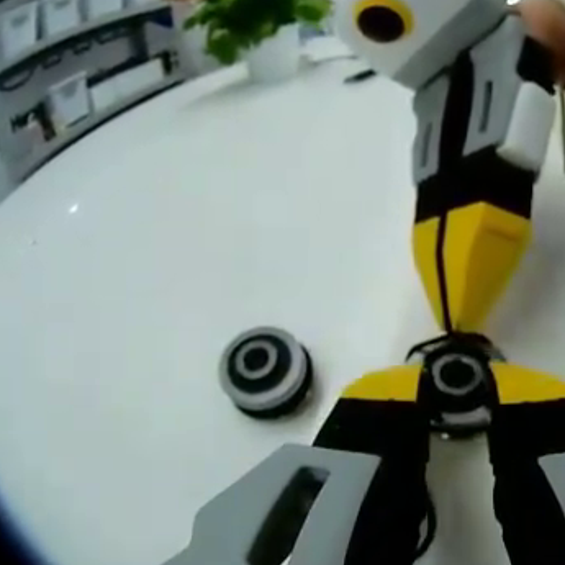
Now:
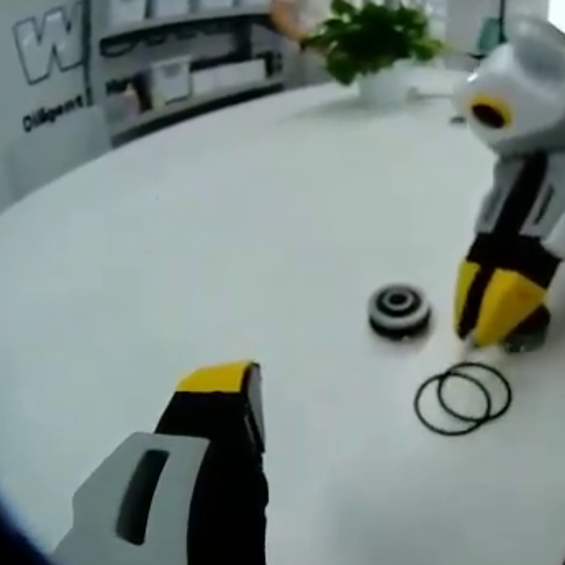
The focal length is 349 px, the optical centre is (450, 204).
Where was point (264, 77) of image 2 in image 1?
[162, 77]
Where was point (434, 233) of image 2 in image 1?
[319, 227]
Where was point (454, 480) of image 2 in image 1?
out of view
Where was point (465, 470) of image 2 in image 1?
out of view
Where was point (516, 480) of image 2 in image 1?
out of view
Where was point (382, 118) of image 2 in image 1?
[270, 93]
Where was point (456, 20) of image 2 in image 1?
out of view
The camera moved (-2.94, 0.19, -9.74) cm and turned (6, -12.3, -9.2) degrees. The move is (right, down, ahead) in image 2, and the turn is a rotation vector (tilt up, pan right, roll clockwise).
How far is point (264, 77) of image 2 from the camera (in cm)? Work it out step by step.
In image 1: (162, 77)
Lens distortion: too large to triangulate
Depth: about 232.8 cm
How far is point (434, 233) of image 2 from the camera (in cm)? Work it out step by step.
In image 1: (319, 227)
Lens distortion: too large to triangulate
Depth: about 34.6 cm
